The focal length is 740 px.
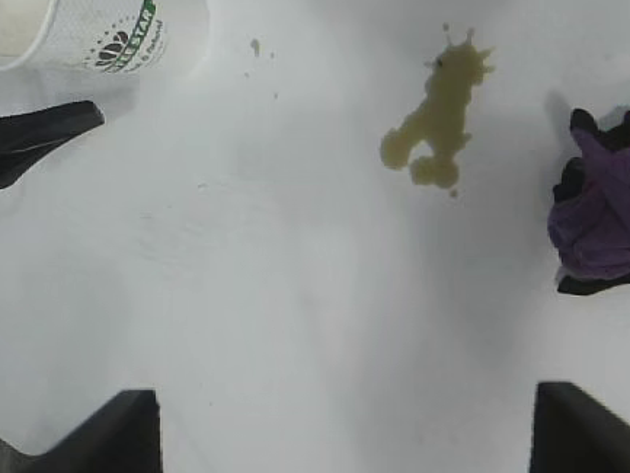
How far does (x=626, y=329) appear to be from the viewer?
1.015 feet

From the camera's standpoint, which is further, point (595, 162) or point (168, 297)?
point (168, 297)

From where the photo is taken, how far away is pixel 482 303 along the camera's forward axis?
34.6 centimetres

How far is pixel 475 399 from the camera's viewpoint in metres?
0.349

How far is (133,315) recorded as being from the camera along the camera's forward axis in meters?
0.484

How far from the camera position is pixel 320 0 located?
0.394 metres

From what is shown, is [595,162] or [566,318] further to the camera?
[566,318]

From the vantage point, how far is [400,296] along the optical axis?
1.214 ft

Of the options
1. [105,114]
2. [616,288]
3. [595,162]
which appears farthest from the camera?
[105,114]

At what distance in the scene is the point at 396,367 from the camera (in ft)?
1.222

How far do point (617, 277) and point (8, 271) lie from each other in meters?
0.443

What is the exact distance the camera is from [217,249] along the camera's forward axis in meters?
0.441

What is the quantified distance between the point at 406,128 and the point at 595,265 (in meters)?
0.126

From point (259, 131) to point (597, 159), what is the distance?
0.700 feet

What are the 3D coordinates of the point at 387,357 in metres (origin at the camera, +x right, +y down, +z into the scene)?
(0.037, 0.061, 0.375)

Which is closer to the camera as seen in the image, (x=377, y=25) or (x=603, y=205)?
(x=603, y=205)

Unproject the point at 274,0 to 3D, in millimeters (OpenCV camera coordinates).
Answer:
(-22, -129, 412)

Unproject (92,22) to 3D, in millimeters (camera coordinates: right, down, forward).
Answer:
(-108, -103, 367)

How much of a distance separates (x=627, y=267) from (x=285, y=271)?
0.624 ft

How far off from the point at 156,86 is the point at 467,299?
9.49 inches

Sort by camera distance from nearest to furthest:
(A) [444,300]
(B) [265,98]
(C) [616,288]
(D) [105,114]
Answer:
(C) [616,288] → (A) [444,300] → (B) [265,98] → (D) [105,114]

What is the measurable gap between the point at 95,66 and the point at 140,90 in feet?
0.259

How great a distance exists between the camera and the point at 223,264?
1.440 ft
